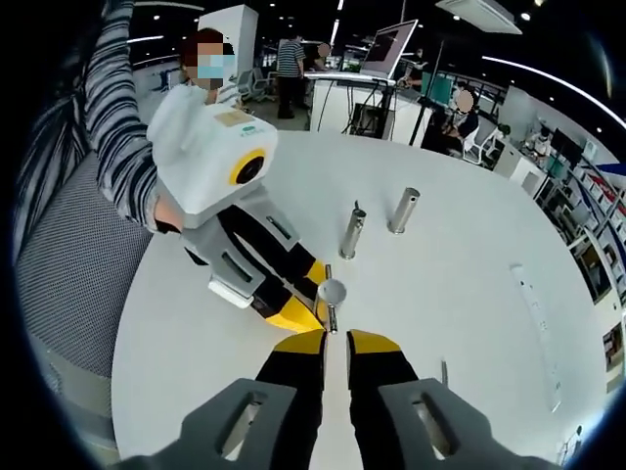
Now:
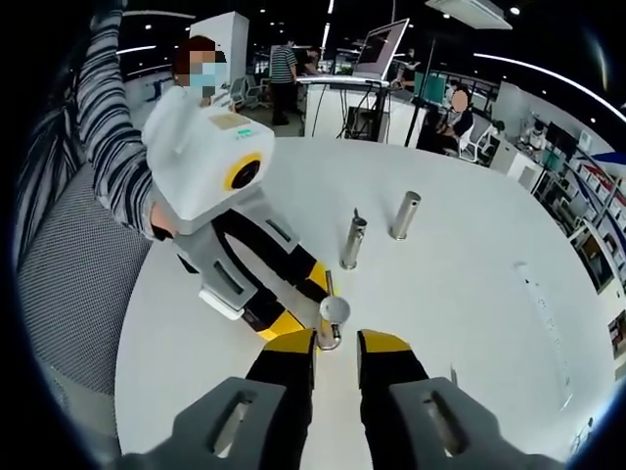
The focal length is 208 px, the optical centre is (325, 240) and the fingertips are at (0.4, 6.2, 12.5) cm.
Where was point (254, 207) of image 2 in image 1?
[256, 203]
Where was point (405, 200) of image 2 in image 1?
[404, 195]
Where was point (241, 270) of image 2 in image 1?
[248, 260]
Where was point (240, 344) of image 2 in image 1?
[245, 332]
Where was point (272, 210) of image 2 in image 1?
[273, 206]
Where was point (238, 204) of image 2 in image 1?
[241, 199]
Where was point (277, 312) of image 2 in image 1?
[284, 298]
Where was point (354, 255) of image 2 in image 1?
[353, 244]
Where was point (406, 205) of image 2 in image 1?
[406, 201]
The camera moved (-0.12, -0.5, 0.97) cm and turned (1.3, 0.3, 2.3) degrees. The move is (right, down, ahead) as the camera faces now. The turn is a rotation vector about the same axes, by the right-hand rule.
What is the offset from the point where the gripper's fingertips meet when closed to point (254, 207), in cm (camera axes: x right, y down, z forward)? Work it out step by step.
In image 1: (256, 203)
Lens distortion: small
Corrected for the turn = (256, 203) rotated by (-1.3, -0.3, -2.3) degrees = (254, 211)
Disparity in y = 211 - 207 = 4 px, too small to triangulate
Depth by eye ≈ 16.1 cm
Right of the camera ≈ -5.7 cm
Down from the camera ≈ -2.7 cm
Offset = (right, down, depth) - fingertips = (-5.7, -2.7, 16.1) - (0.4, 6.2, 12.5) = (-6.1, -8.9, 3.6) cm
Between the fingers? no
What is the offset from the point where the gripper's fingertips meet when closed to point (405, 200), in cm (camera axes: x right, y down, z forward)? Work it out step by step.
In image 1: (404, 195)
Lens distortion: small
Corrected for the turn = (404, 195) rotated by (-1.3, -0.3, -2.3) degrees = (401, 197)
Disparity in x = 401 - 405 = -4 px, too small to triangulate
Depth by eye ≈ 23.2 cm
Right of the camera ≈ 9.5 cm
Down from the camera ≈ -4.8 cm
Offset = (right, down, depth) - fingertips = (9.5, -4.8, 23.2) - (0.4, 6.2, 12.5) = (9.1, -11.0, 10.7) cm
Between the fingers? no
